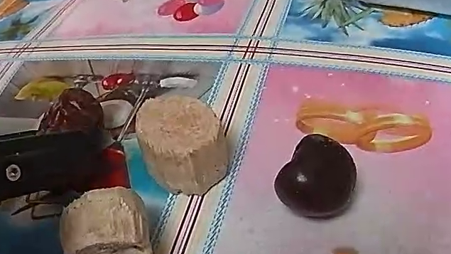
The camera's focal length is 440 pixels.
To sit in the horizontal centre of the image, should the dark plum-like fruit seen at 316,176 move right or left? left
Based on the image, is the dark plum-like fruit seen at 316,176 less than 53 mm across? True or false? true
